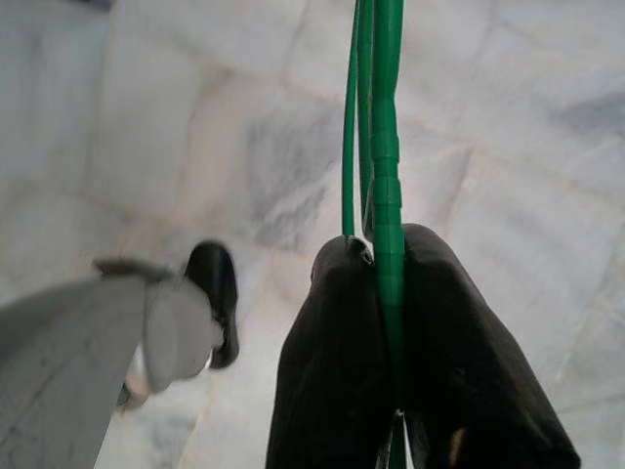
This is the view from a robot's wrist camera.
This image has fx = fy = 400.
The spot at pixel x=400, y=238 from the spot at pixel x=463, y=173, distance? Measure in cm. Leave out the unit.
61.0
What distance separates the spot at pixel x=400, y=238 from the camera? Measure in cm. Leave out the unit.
7.1
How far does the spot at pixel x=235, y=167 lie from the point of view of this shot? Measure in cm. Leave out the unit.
60.4
